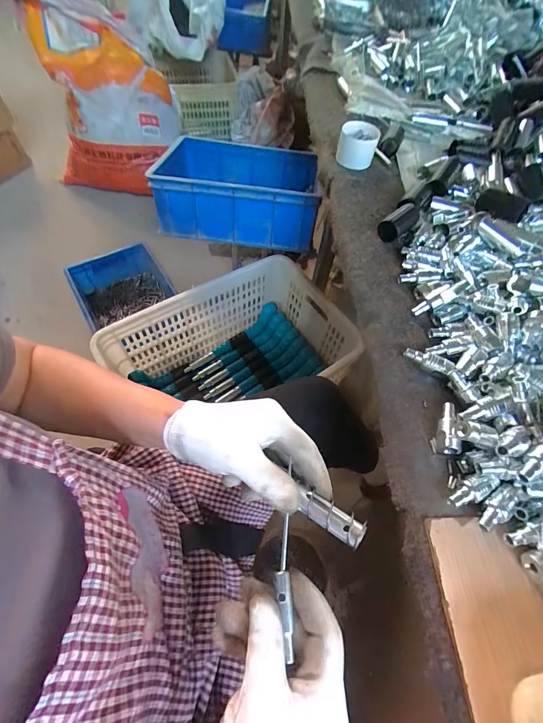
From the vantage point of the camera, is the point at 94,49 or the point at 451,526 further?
the point at 94,49

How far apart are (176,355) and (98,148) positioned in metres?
0.864

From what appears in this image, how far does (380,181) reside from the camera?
56.7 cm

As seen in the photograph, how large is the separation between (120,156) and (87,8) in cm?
38.9

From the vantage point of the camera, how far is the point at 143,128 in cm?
120.8

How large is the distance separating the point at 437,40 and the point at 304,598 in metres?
1.261

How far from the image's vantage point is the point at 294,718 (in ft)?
0.644

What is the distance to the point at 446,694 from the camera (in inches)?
9.95

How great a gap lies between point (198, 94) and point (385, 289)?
55.52 inches

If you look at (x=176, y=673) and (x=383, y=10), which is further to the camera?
(x=383, y=10)

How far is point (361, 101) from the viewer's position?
692 mm

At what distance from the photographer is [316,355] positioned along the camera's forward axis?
0.928 metres

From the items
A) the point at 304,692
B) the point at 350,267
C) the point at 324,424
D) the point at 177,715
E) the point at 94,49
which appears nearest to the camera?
the point at 304,692

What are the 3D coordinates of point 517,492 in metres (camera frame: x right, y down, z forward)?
(0.224, 0.119, 0.300)

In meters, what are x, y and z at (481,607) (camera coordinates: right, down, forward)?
(0.171, 0.200, 0.269)

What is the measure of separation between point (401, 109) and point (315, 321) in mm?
498

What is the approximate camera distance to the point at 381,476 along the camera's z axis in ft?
2.639

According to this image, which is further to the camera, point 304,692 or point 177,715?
point 177,715

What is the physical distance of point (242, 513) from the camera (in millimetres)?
453

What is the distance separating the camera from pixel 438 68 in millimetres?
801

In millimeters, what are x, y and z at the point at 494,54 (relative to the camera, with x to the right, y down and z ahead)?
(572, -787, 846)

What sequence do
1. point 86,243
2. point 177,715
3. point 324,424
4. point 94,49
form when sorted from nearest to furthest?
1. point 177,715
2. point 324,424
3. point 94,49
4. point 86,243

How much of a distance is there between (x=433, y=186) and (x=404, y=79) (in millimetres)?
504
